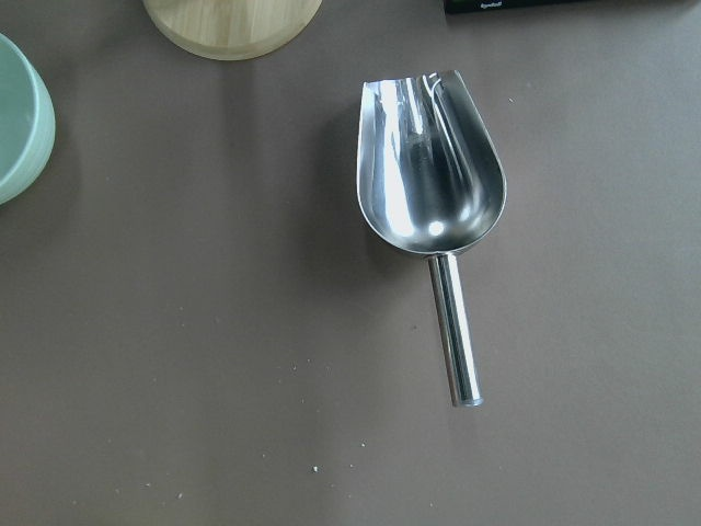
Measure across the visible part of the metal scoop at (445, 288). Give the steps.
Physical size ~ 23.4 cm
Endpoints: (416, 78), (462, 405)
Apparent size = sqrt((462 - 416)**2 + (405 - 78)**2) = 330 px
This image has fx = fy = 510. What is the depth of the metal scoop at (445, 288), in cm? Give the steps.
Depth = focal length * physical size / apparent size = 510 * 23.4 / 330 = 36.2 cm
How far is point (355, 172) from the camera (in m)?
0.38
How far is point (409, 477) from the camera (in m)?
0.35
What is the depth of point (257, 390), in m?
0.36
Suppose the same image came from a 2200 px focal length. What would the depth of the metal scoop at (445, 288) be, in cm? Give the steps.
Depth = focal length * physical size / apparent size = 2200 * 23.4 / 330 = 156.0 cm
